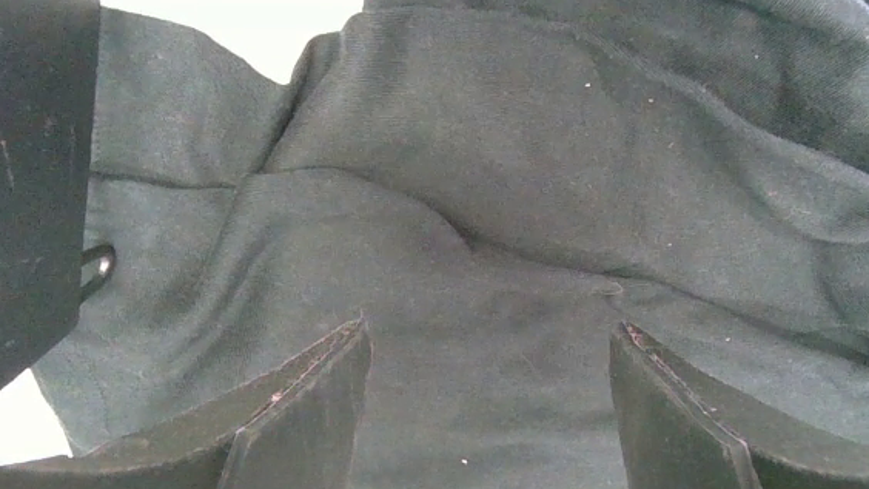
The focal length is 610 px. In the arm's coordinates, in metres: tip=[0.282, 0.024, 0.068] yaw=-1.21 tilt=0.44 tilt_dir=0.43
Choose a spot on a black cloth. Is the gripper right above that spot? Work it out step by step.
Black cloth: pixel (593, 110)
Going straight down, the gripper lands at: (494, 260)
Error right in the picture ≈ 0.028 m
Error up in the picture ≈ 0.046 m
Picture right, in the arm's axes = (cos(yaw), sin(yaw)) = (cos(-1.21), sin(-1.21)) = (0.353, -0.936)
Picture up, in the arm's axes = (-sin(yaw), cos(yaw)) = (0.936, 0.353)
Move = error right · picture right + error up · picture up = 0.028 · (0.353, -0.936) + 0.046 · (0.936, 0.353) = (0.053, -0.010) m
New position = tip + move = (0.282, 0.024) + (0.053, -0.010) = (0.335, 0.014) m
Distance to move = √(0.053² + (-0.010)²) = 0.054 m
Lined up (within 0.02 m)? 0.054 ≥ 0.02, so no
